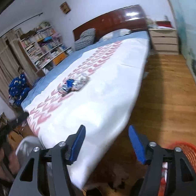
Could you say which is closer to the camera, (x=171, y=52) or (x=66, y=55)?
(x=171, y=52)

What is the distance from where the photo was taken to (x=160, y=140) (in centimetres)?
49.2

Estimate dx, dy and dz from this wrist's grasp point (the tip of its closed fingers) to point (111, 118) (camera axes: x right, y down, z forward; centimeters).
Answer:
(2.3, 1.1, 12.1)

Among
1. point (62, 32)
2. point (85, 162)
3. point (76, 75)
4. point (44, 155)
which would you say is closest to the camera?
point (44, 155)

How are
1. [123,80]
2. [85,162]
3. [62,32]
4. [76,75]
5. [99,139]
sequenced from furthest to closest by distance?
[62,32] → [76,75] → [123,80] → [99,139] → [85,162]

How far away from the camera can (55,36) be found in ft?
6.967

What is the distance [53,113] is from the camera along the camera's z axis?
314 mm

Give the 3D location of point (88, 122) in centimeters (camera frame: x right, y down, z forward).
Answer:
(-2.6, 6.4, 23.4)

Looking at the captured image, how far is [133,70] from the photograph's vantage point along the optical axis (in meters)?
0.369

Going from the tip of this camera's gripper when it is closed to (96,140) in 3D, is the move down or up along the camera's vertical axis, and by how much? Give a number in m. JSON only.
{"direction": "down", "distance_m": 0.059}

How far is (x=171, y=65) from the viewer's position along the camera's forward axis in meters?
0.964

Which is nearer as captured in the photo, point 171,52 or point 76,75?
point 76,75

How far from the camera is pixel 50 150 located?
0.227 feet

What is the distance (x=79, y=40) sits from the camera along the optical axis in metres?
1.743

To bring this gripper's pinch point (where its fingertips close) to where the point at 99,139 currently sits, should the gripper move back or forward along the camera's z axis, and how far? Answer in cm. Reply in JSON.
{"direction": "forward", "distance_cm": 8.5}

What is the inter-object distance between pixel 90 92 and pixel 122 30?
63.69 inches

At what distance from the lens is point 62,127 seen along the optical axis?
0.794 feet

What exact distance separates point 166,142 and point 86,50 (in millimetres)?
1600

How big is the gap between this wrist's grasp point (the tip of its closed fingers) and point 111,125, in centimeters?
11.8

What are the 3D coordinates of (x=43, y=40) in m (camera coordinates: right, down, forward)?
(-1.584, -1.660, 1.914)

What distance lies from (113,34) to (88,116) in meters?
1.737

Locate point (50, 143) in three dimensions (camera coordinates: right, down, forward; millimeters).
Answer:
(-141, 126, 215)

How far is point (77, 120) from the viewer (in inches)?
9.59

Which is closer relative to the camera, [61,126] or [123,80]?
[61,126]

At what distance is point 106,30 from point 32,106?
6.315 ft

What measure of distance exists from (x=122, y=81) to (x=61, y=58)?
2.414m

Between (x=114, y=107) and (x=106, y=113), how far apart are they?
0.029m
